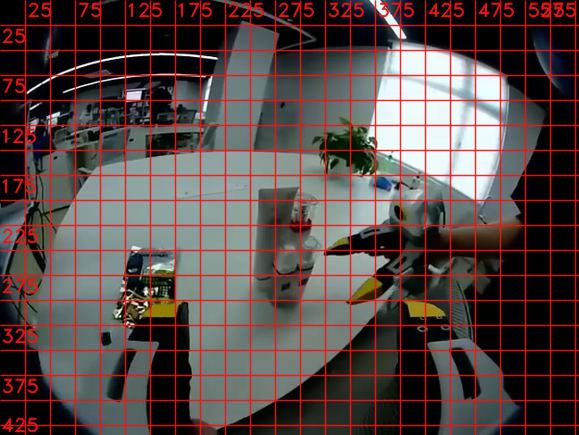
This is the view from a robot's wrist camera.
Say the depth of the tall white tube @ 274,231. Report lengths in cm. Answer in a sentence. The camera is separated from the tall white tube @ 274,231 by 26.6cm.
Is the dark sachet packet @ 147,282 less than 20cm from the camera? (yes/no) No.
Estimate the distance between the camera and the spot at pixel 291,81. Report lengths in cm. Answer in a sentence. From where the picture was taken, the spot at pixel 291,81 is about 296.2cm away.
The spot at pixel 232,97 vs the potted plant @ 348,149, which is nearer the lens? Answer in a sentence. Of the spot at pixel 232,97 and the potted plant @ 348,149, the one in front from the camera's view is the potted plant @ 348,149.
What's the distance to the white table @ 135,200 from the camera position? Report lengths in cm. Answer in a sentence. The depth at the white table @ 135,200 is 46.1cm.
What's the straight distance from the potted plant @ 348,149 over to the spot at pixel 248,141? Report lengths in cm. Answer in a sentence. The distance separating the potted plant @ 348,149 and the spot at pixel 248,141 is roughly 253.0cm.
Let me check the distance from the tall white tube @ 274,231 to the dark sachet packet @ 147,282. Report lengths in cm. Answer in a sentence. The real-world distance between the tall white tube @ 274,231 and the dark sachet packet @ 147,282 is approximately 25.2cm.
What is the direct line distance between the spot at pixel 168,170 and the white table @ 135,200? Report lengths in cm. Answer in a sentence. The distance separating the spot at pixel 168,170 and the white table @ 135,200 is roughly 29.4cm.
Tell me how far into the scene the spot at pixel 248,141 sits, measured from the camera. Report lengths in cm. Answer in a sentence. From the lens, the spot at pixel 248,141 is about 305.3cm away.
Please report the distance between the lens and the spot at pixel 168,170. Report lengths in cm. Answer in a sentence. Along the camera's viewing axis, the spot at pixel 168,170 is 70.7cm out.
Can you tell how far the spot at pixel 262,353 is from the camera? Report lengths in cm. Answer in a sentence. As far as I can tell, the spot at pixel 262,353 is 22.0cm from the camera.
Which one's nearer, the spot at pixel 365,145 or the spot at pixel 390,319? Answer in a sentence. Out of the spot at pixel 365,145 and the spot at pixel 390,319, closest to the camera is the spot at pixel 390,319.
